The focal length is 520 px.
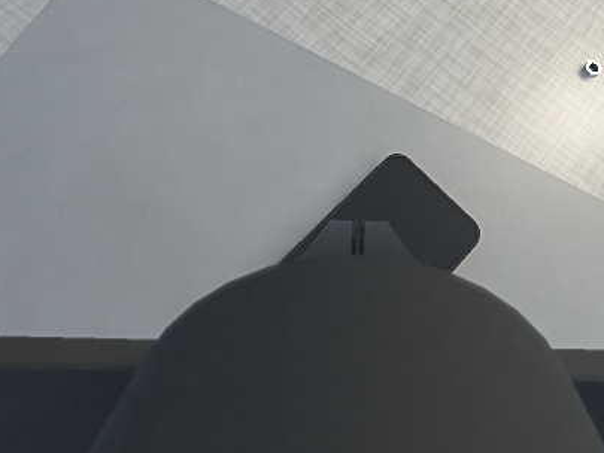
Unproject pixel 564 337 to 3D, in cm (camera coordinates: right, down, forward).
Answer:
(14.2, 5.9, 27.7)

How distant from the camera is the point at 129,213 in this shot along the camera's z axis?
0.928 ft

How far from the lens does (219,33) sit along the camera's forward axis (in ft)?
0.989

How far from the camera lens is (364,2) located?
1.013 feet

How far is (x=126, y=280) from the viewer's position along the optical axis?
277 mm

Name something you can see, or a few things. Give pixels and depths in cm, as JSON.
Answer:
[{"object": "nut", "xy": [588, 70], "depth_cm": 30.0}]

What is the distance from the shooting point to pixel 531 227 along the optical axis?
0.939ft

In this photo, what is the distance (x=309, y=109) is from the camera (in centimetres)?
29.5

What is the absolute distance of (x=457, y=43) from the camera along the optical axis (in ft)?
1.003

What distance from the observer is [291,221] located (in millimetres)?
284
